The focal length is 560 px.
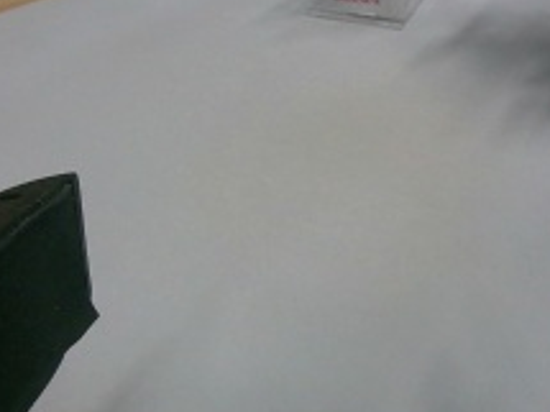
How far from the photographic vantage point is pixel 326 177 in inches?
10.77

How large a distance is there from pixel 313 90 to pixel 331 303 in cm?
17.1

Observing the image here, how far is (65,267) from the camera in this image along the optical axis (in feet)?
0.275

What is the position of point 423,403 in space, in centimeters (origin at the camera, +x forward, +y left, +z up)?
(17.8, -4.7, -6.3)

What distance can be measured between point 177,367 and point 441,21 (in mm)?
345

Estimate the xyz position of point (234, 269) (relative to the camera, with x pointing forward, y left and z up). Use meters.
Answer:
(0.229, 0.016, -0.026)

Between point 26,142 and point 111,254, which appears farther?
point 26,142

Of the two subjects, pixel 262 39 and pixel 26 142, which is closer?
pixel 26 142

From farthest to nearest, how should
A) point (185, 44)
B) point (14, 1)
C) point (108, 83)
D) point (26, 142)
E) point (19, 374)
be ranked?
point (14, 1) > point (185, 44) > point (108, 83) > point (26, 142) > point (19, 374)

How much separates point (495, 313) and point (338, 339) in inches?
2.32

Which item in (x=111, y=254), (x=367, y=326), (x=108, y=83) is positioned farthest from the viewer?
(x=108, y=83)

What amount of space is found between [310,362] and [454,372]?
0.048 meters

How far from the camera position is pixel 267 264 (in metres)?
0.229

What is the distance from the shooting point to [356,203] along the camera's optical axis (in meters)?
0.257

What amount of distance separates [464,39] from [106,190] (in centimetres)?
27.8

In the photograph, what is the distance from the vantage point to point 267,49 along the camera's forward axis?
1.288ft

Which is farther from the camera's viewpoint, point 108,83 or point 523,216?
point 108,83

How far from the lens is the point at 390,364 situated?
0.190 metres

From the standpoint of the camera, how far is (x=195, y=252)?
0.779 feet

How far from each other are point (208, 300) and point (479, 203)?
5.14 inches

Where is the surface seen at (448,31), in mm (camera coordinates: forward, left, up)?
(408, -132, 132)

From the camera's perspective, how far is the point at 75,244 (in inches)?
3.40

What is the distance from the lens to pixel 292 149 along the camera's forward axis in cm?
29.3
